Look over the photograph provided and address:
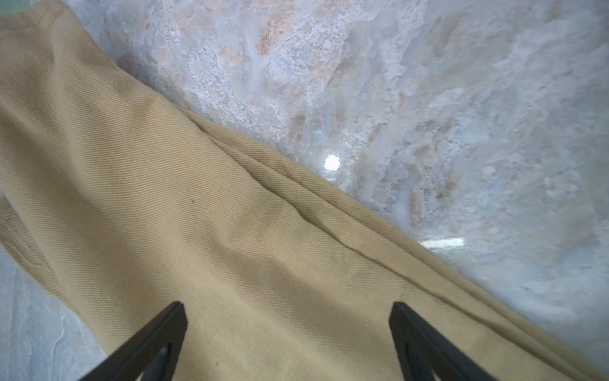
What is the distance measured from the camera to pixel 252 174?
153 millimetres

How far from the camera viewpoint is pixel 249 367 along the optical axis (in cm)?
15.9

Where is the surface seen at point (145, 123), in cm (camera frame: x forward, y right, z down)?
(16.3, -11.2, -4.7)

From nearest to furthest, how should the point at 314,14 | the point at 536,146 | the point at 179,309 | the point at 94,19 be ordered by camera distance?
the point at 179,309
the point at 536,146
the point at 314,14
the point at 94,19

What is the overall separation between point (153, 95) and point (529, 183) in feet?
0.805

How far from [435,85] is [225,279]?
176 mm

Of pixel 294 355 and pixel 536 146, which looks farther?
pixel 294 355

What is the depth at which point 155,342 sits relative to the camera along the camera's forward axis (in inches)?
2.91

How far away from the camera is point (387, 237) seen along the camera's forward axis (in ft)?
0.437

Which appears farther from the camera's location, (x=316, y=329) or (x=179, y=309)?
(x=316, y=329)

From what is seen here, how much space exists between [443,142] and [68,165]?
26.4 centimetres

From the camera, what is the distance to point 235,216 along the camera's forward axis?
0.151 metres

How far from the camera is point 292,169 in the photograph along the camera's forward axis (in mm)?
148

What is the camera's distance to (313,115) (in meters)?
0.145

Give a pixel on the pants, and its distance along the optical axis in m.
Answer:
(197,231), 0.158 m

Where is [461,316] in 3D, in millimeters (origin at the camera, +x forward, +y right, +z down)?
(121, 96, 66)

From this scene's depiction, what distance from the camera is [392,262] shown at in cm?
13.1

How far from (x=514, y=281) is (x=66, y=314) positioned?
413 mm
